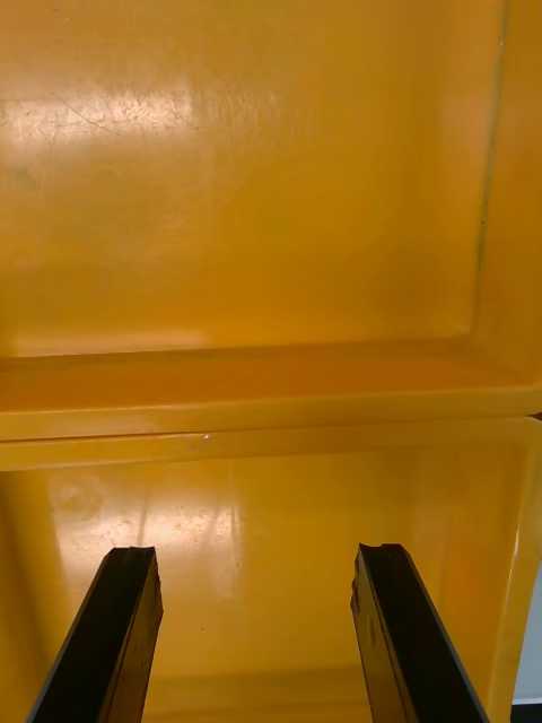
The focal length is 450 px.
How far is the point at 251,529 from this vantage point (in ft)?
0.981

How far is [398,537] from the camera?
1.001 feet

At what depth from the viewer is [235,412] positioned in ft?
0.668

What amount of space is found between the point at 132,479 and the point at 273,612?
147mm

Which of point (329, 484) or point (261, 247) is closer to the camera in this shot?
point (261, 247)

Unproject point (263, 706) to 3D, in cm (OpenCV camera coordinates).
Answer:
(0.3, 28.3, 34.8)

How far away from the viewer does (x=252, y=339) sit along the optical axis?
0.260 meters

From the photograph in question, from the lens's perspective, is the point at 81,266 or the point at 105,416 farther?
the point at 81,266

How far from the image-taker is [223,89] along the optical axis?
0.724ft

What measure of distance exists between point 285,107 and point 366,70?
0.044 m

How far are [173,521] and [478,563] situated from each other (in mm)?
195

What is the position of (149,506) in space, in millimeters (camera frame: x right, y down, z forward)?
(-73, 103, 291)

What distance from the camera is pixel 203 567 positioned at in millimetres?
307

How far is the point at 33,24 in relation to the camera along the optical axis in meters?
0.209

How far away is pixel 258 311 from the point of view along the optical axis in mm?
255

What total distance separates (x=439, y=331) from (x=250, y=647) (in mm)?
270

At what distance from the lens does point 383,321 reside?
0.260 metres

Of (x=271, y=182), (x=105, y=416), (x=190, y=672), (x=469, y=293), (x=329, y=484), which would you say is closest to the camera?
(x=105, y=416)

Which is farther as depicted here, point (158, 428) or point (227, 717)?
point (227, 717)

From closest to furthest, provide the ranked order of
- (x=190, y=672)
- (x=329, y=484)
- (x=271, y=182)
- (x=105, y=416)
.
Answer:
(x=105, y=416), (x=271, y=182), (x=329, y=484), (x=190, y=672)

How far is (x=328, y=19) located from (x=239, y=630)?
0.388 metres

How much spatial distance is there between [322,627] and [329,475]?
0.131 meters

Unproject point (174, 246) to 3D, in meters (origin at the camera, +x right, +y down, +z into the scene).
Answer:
(-0.047, -0.057, 0.243)
